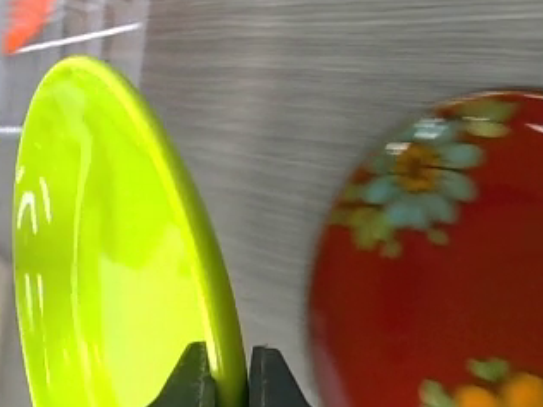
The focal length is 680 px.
What's the distance from my viewpoint to point (296, 60)? 337 millimeters
What's the distance from my viewpoint to point (73, 143)? 195 millimeters
What's the distance from my viewpoint to point (40, 303)? 224 millimeters
What's the distance from my viewpoint to point (43, 45)? 536 millimeters
What's the distance from my viewpoint to point (224, 388)? 112 millimeters
What's the distance from my viewpoint to point (200, 141)? 384 millimeters
How far away from the viewer does point (536, 263) sit? 229 millimeters
